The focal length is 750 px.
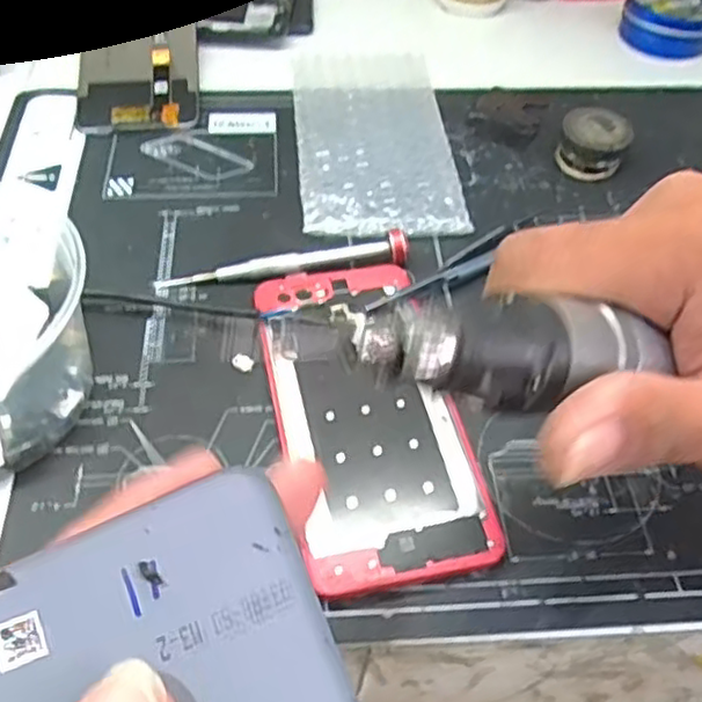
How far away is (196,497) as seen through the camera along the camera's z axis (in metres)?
0.155

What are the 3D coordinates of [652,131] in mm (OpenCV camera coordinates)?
(181, -132, 452)

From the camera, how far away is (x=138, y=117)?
0.434 metres

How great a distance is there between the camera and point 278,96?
454mm

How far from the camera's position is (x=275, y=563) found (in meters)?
0.160

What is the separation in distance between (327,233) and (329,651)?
0.810ft

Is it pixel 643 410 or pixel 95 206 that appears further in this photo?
pixel 95 206

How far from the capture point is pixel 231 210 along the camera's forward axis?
39.6 centimetres

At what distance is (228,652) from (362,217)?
0.264 metres

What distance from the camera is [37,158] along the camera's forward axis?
1.353ft

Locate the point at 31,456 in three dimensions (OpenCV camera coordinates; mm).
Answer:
(-125, 42, 295)

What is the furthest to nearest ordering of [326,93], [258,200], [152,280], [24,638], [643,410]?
[326,93] > [258,200] > [152,280] > [643,410] > [24,638]

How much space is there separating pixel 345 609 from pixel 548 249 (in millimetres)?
148

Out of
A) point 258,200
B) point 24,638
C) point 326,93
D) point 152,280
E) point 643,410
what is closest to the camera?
point 24,638

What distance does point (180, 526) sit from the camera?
15.2 centimetres

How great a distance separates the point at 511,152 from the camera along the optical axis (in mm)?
432

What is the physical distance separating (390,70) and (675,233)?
1.060ft

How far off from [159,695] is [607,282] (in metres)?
0.140

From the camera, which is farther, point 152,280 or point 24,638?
point 152,280

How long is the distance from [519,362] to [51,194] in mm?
312

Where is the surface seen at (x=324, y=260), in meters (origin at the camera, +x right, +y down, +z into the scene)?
(-0.013, -0.044, 0.367)

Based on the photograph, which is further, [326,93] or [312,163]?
[326,93]

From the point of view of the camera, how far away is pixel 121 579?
0.145m
